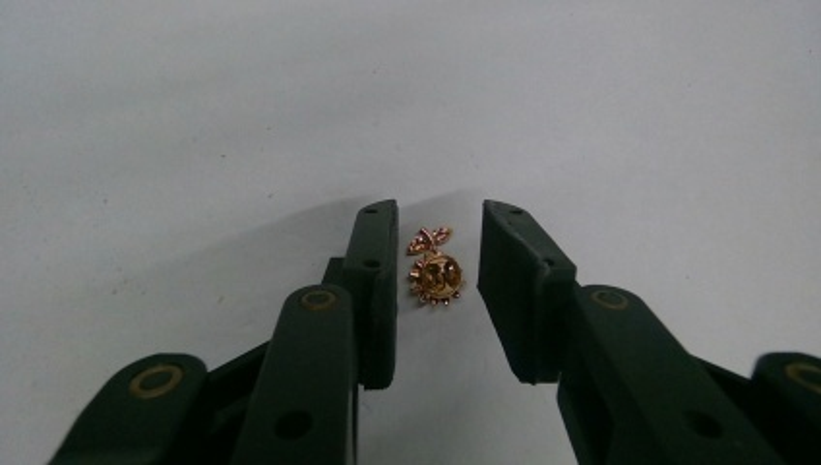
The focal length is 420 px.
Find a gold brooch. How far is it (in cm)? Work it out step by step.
Pixel: (436, 283)
Endpoints: (431, 232), (438, 301)
Size in pixels = sqrt((438 - 431)**2 + (301 - 232)**2) = 69 px
True size ~ 1.9 cm
Depth = focal length * true size / size in pixels = 420 * 1.9 / 69 = 11.6 cm
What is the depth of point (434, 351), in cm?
11.6
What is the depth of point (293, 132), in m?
0.116
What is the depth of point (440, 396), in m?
0.115
